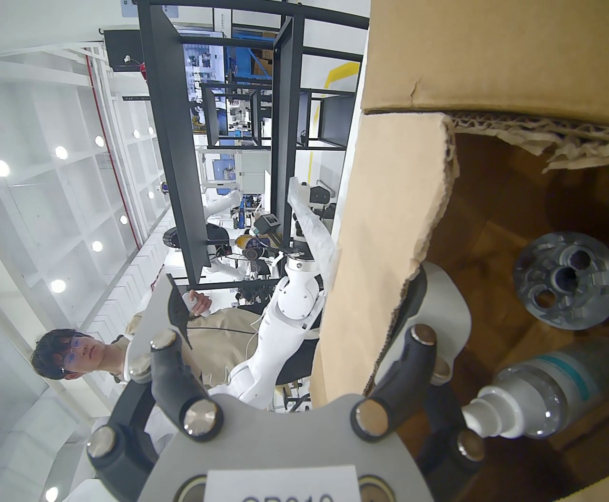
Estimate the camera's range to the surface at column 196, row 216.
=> 0.821 meters or so.
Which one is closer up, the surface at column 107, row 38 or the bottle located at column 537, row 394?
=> Going with the bottle located at column 537, row 394.
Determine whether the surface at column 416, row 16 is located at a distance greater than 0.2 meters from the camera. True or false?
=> False
